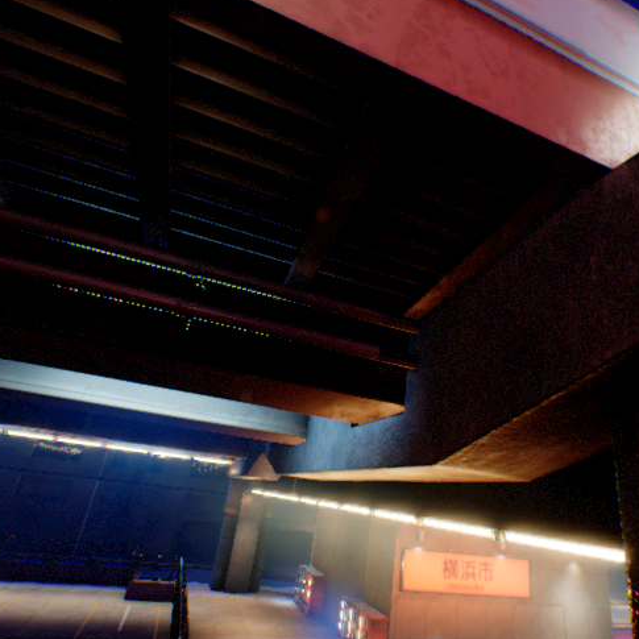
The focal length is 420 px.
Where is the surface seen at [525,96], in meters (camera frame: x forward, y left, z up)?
(3.33, -1.68, 1.80)

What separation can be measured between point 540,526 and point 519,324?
8.82ft

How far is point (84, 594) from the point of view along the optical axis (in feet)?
77.2

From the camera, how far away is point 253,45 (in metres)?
3.36

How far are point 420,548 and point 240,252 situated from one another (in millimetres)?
17202

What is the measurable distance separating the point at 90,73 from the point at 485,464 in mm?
5440

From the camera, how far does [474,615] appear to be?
17.8 m

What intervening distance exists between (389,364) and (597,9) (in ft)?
15.3

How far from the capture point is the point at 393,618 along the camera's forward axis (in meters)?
16.9

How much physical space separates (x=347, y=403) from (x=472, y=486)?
7.55ft

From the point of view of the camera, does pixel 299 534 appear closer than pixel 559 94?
No

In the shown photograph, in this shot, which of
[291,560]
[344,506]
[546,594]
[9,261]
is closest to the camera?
[9,261]

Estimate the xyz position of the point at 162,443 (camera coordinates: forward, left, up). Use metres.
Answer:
(20.07, 7.12, -5.76)

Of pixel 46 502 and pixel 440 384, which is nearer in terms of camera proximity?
pixel 440 384

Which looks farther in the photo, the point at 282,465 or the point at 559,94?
the point at 282,465

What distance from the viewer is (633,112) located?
12.4 feet

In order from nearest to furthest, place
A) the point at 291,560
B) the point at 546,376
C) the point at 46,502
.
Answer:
the point at 546,376, the point at 46,502, the point at 291,560

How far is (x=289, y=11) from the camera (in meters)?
2.82

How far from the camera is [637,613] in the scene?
108 inches

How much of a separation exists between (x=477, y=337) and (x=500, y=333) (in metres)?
0.38

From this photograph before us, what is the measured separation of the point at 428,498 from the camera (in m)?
7.25

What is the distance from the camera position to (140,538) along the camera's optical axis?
37486 mm

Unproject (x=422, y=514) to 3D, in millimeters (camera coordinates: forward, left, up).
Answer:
(7328, -1858, -3510)
